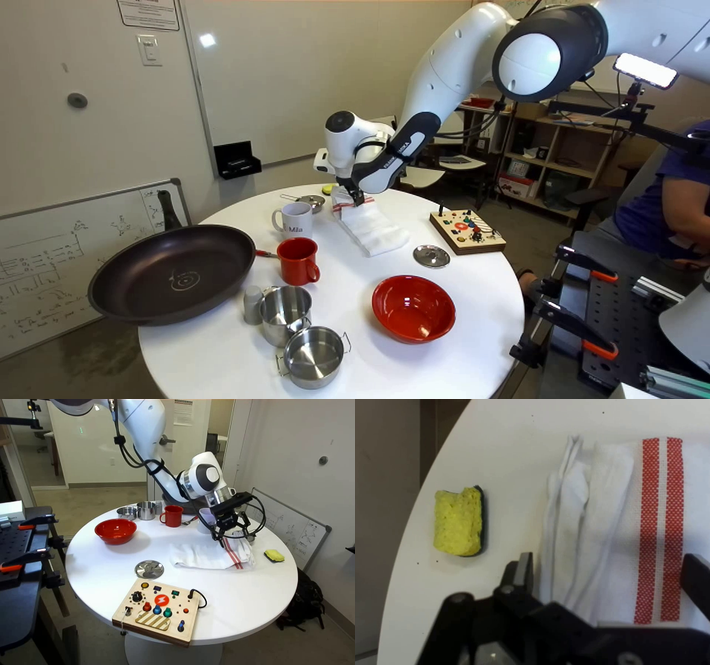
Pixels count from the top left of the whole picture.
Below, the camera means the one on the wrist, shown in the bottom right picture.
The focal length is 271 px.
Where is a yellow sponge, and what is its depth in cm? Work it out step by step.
Pixel: (458, 522)
Opposite edges: (459, 556), (461, 491)
Apparent span = √((461 - 459)² + (556 - 491)²) = 65 px
Actual span ≈ 6.6 cm
Depth = focal length × actual span / apparent span = 271 × 6.6 / 65 = 27.5 cm
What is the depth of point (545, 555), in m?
0.197
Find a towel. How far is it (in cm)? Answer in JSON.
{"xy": [662, 510], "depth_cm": 17.5}
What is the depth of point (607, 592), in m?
0.183
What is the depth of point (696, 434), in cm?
20.7
